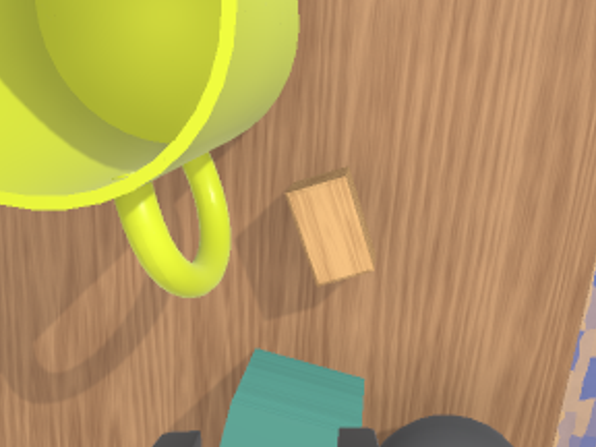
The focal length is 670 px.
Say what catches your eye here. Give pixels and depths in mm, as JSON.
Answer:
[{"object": "block", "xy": [332, 226], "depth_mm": 229}, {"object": "cube", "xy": [284, 443], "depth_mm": 228}, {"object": "mug", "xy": [38, 7], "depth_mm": 247}]

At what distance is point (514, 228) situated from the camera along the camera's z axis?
0.809ft

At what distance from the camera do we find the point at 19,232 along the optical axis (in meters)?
0.27

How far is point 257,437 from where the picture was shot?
228 mm

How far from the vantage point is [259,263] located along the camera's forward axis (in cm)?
26.2

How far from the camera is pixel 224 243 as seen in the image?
219mm

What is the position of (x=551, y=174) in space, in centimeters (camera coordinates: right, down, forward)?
(9.3, -1.8, 24.0)

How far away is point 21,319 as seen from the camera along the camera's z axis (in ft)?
0.92

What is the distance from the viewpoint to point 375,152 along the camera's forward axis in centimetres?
24.7

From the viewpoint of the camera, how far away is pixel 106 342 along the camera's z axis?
27.8 centimetres
